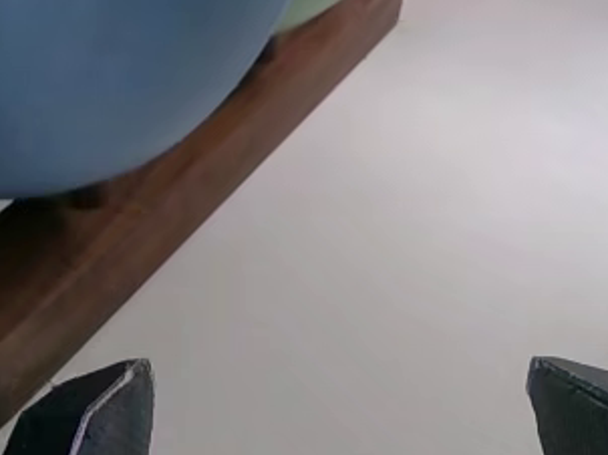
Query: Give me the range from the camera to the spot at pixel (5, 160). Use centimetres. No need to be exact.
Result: The camera is 12 cm from the spot at pixel (5, 160).
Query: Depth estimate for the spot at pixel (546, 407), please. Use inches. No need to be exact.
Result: Somewhere near 4 in.
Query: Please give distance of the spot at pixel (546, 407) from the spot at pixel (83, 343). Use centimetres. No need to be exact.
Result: approx 9 cm
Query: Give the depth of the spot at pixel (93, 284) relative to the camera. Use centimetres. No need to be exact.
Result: Close to 15 cm.
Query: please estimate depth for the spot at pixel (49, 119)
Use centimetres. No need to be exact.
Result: Around 11 cm.
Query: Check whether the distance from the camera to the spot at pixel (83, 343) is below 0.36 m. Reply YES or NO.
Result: YES.
